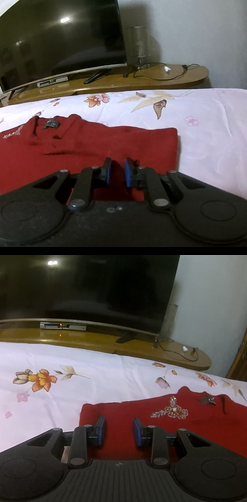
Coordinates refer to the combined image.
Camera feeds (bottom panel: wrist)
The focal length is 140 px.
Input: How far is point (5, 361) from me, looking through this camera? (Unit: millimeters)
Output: Point (5, 361) sits about 205 millimeters away.
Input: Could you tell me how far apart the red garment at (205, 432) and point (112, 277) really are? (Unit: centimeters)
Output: 72.4 centimeters or so.
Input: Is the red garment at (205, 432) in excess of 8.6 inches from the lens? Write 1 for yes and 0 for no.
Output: 0
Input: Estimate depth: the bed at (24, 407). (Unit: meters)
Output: That's 0.142 meters.
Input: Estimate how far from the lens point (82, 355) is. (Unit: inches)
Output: Somewhere near 11.4 inches.
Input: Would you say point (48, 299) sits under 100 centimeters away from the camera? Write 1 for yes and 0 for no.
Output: 1
